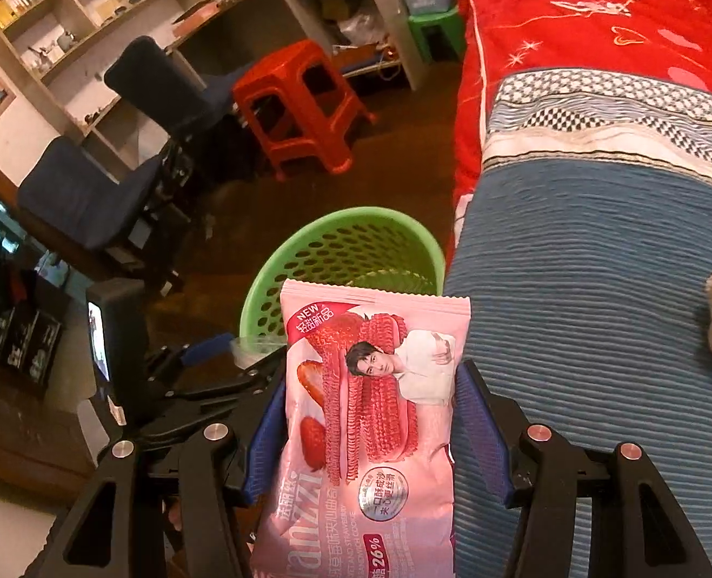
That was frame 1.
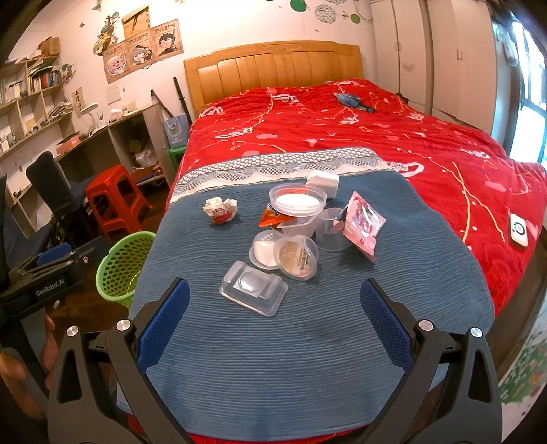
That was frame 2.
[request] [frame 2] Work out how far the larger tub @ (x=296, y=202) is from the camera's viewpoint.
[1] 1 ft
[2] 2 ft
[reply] [1] 1 ft
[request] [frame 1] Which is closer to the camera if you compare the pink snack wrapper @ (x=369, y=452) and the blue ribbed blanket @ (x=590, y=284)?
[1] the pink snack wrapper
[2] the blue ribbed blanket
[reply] [1] the pink snack wrapper
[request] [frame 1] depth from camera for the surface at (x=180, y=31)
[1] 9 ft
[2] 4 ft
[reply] [2] 4 ft
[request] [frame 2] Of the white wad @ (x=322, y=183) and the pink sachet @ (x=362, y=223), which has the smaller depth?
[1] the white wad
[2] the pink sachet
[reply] [2] the pink sachet
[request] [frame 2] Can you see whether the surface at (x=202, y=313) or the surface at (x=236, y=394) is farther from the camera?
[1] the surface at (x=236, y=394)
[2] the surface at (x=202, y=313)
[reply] [2] the surface at (x=202, y=313)
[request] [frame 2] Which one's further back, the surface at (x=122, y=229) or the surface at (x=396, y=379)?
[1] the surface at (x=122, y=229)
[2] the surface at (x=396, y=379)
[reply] [1] the surface at (x=122, y=229)
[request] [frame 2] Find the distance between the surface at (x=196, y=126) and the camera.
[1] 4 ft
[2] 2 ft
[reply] [1] 4 ft
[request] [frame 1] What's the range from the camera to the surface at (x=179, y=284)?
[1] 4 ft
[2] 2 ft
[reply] [1] 4 ft
